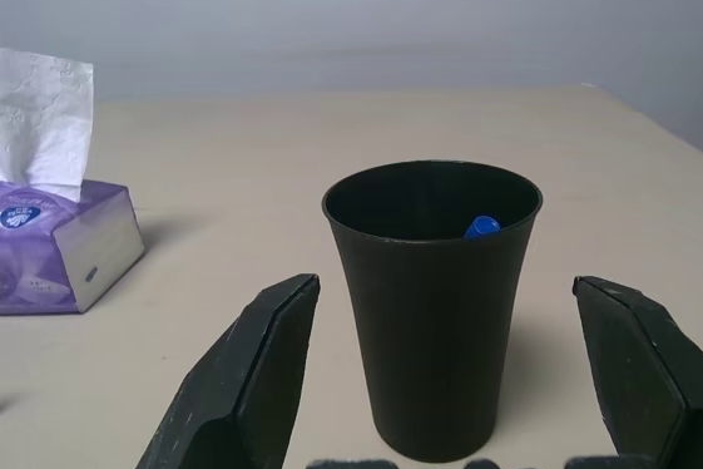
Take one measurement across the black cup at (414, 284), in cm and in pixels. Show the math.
Actual size: about 13.0 cm
Opposite edges: (382, 437), (441, 161)
Apparent size = sqrt((441 - 382)^2 + (437 - 161)^2) = 282 px
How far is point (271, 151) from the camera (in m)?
0.66
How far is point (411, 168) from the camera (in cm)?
22.7
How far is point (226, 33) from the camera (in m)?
1.27
